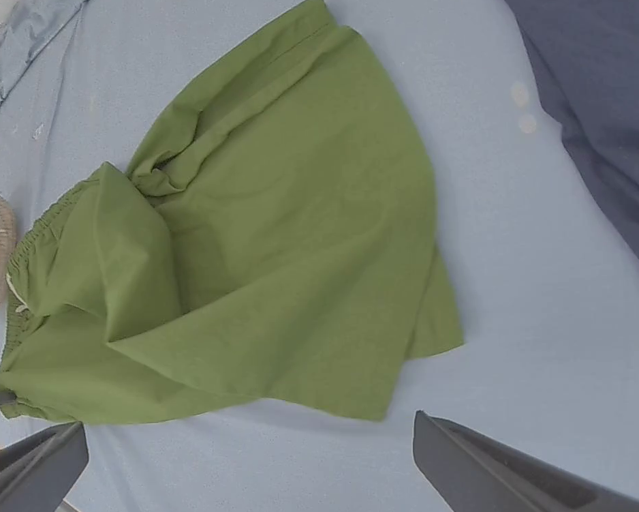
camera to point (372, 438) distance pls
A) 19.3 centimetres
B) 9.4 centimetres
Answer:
A)
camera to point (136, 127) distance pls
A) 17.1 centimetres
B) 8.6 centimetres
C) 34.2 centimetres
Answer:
C)
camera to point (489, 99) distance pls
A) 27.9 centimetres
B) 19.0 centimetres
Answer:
B)
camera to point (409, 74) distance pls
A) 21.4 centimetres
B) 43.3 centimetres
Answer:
A)
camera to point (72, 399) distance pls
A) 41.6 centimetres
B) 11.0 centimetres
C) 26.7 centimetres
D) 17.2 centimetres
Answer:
C)
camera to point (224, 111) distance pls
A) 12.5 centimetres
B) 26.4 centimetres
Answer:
B)
